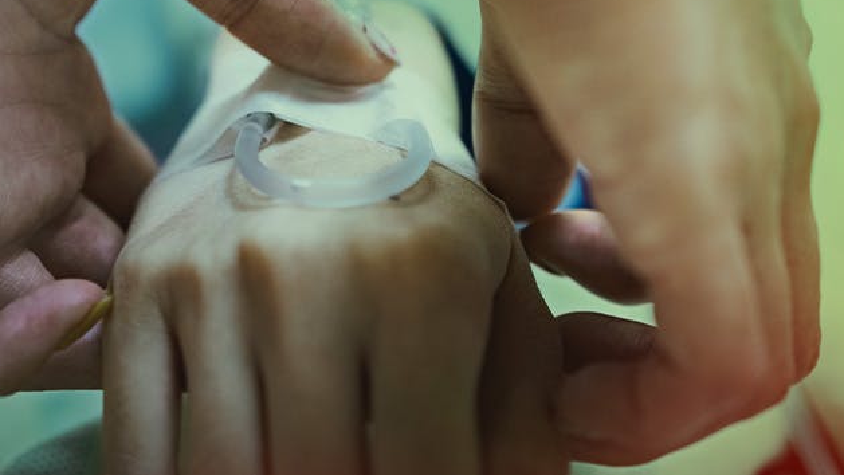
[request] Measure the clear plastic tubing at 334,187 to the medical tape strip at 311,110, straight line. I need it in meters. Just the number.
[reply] 0.050
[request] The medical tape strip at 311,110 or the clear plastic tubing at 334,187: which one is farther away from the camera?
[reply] medical tape strip
